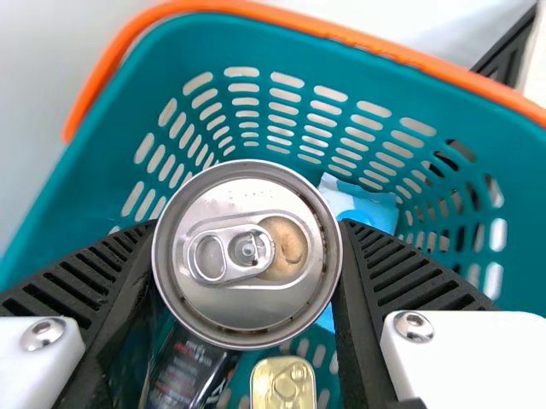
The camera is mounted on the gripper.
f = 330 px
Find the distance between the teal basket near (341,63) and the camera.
roughly 21.6 centimetres
